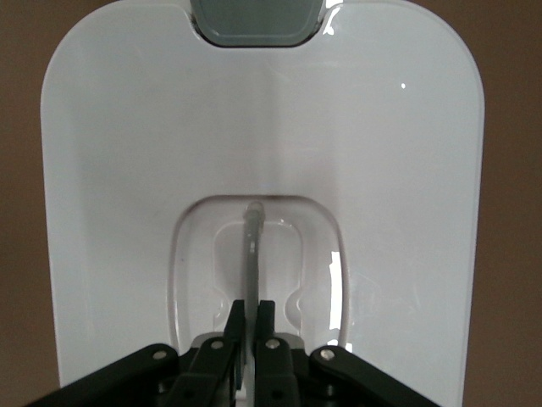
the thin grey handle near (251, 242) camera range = 7.1 inches
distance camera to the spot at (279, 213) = 7.3 inches
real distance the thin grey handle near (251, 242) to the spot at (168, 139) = 2.8 inches
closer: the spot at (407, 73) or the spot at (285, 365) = The spot at (285, 365)
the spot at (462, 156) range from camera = 6.9 inches
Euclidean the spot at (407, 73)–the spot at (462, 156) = 2.1 inches
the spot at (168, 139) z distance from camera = 6.9 inches
